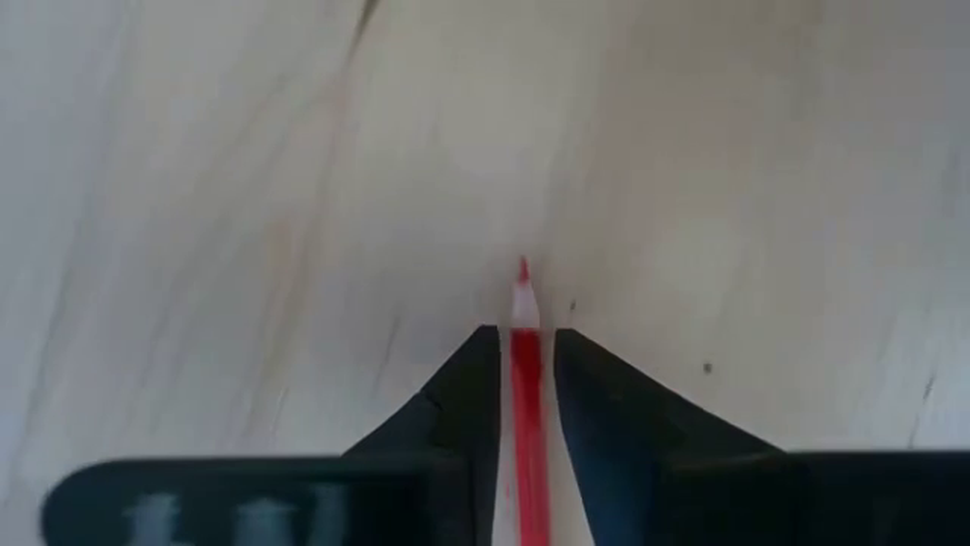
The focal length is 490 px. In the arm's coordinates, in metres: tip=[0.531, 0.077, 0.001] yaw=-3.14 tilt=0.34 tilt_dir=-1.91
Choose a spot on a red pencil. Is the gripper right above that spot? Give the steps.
Red pencil: pixel (526, 354)
Going straight down, the gripper lands at: (529, 356)
Offset right in the image ≈ -0.001 m
Offset up in the image ≈ 0.001 m
Image right, in the arm's axes = (cos(yaw), sin(yaw)) = (cos(-3.14), sin(-3.14)) = (-1.000, -0.002)
Image up, in the arm's axes = (-sin(yaw), cos(yaw)) = (0.002, -1.000)
Move = offset right * image right + offset up * image up = -0.001 * (-1.000, -0.002) + 0.001 * (0.002, -1.000) = (0.001, -0.001) m
Target = tip + move = (0.531, 0.077) + (0.001, -0.001) = (0.532, 0.076) m
Distance to move = sqrt(0.001^2 + (-0.001)^2) = 0.001 m
Lined up (within 0.02 m)? 0.001 < 0.02, so yes
